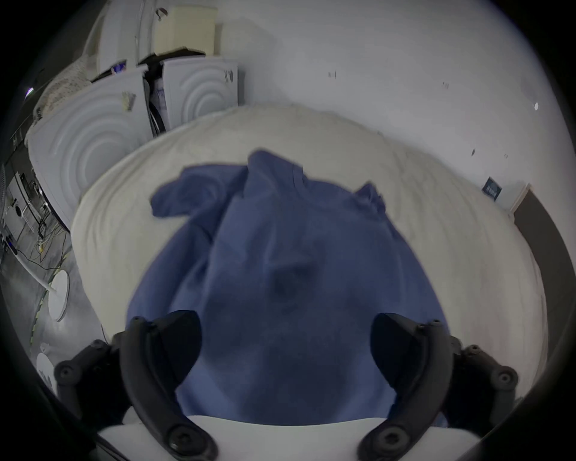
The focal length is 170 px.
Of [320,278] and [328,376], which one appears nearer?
[328,376]

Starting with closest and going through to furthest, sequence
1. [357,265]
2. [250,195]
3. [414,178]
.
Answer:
[357,265], [250,195], [414,178]

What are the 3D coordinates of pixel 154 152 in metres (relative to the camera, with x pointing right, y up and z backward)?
(-0.378, 0.222, -0.350)

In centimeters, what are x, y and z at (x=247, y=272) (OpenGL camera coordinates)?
(-3.7, -3.7, -14.6)

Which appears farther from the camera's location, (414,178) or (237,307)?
(414,178)

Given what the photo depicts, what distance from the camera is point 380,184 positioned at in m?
0.318

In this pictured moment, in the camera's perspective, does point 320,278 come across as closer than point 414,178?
Yes

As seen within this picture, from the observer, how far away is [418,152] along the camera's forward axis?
2.031ft

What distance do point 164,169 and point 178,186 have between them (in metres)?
0.159

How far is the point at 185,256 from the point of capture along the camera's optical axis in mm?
151

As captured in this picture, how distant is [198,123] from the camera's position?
19.62 inches

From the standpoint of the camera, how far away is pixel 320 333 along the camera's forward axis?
0.433 feet

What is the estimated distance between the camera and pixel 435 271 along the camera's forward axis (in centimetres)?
19.2

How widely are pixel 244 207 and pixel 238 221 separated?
0.065 ft

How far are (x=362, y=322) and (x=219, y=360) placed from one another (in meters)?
0.134

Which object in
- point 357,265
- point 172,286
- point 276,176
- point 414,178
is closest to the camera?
point 172,286

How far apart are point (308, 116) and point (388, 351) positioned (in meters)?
0.829

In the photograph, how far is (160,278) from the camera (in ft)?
0.426

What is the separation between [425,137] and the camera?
674 mm

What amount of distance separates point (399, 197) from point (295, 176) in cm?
21.5

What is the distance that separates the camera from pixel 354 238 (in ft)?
0.639

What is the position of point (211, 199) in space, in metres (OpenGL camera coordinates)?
(-0.095, 0.040, -0.197)

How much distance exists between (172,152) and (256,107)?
550 mm
